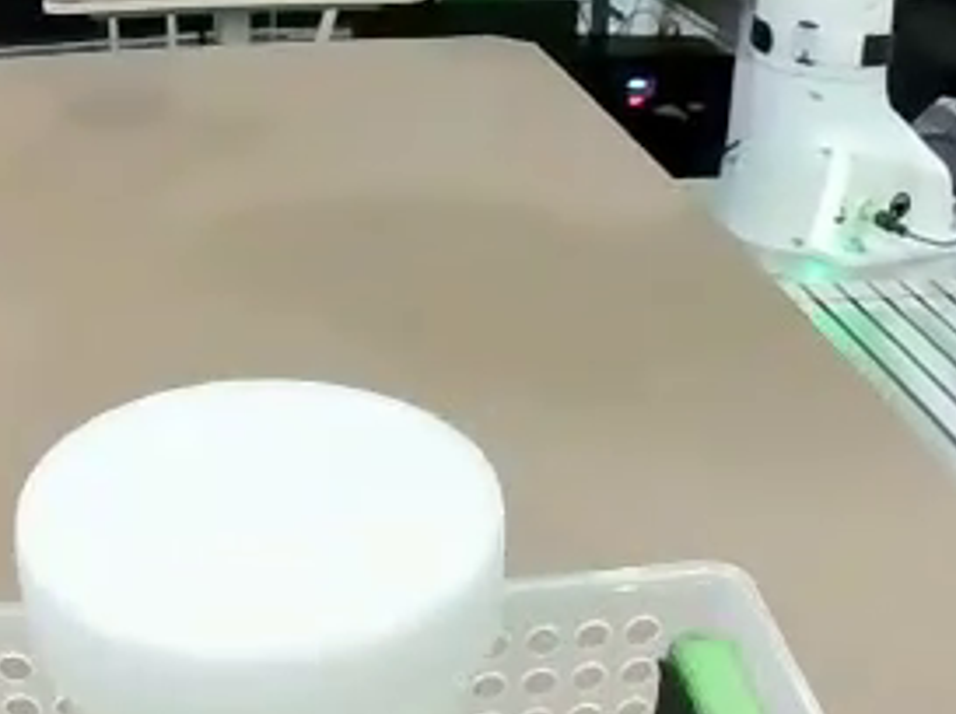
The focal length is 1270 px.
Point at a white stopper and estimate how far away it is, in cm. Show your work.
Location: (257, 558)
Edge pixels: (19, 567), (502, 567)
Apparent span = 502 - 19 = 483 px
Real span ≈ 4.8 cm
Depth = focal length · real span / apparent span = 1270 · 4.8 / 483 = 12.6 cm
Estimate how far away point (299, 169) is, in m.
0.773
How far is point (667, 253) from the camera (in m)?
0.646
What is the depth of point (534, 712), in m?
0.281
